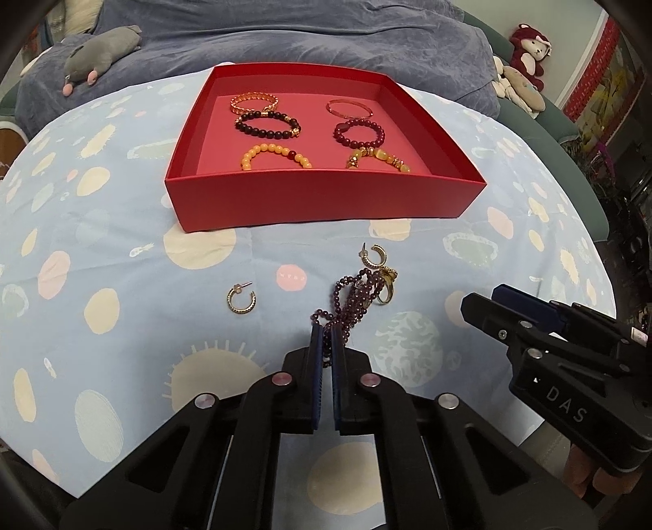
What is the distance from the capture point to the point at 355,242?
0.589 feet

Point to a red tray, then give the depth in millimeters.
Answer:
[326, 202], 164 millimeters

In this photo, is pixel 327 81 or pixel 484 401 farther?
pixel 327 81

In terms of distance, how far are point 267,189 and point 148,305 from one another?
0.347ft

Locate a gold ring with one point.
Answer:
(385, 292)

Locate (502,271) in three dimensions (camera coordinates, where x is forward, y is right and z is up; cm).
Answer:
(19.9, 17.0, -0.7)

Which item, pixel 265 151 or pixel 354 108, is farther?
pixel 354 108

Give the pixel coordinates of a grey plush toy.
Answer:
[99, 53]

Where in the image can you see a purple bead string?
(353,300)

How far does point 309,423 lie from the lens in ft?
0.218

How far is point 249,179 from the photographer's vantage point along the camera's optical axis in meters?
0.130

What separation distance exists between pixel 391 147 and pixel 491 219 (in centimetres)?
13.9

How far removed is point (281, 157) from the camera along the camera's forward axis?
211mm

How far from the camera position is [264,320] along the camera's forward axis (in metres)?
0.141

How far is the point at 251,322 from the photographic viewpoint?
139 mm

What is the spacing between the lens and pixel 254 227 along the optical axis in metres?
0.170

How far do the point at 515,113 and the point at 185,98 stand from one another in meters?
1.482

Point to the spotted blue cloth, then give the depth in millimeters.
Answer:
(122, 334), 114 millimeters

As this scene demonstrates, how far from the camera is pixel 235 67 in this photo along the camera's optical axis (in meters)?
0.230

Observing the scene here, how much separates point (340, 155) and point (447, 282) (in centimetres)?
15.2

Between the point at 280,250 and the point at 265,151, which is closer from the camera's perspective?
the point at 280,250

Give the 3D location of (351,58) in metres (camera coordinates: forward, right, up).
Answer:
(0.659, 0.086, 0.723)
